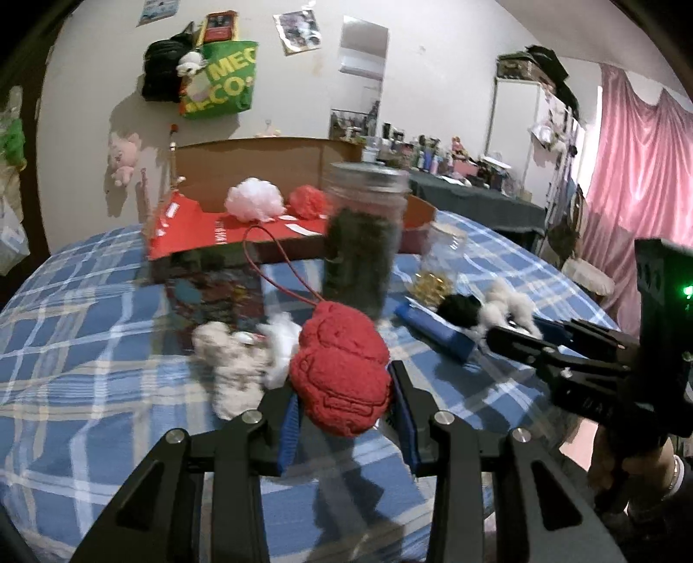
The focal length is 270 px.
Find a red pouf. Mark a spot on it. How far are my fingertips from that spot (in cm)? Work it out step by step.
Where the fingertips would meet: at (346, 369), depth ≈ 13.1 cm
Red pouf: at (340, 378), depth ≈ 9.0 cm
Forward = object depth - fingertip depth = 9.0 - 13.1 = -4.1 cm
Right of the fingertips ≈ -0.2 cm
Down from the fingertips ≈ -0.8 cm
Total distance = √(forward² + right² + down²) = √((-4.1)² + (-0.2)² + (-0.8)²) = 4.2 cm
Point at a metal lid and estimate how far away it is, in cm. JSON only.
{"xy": [364, 176], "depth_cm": 15.1}
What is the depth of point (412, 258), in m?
0.344
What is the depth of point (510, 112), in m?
1.338
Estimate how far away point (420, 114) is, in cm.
134.4
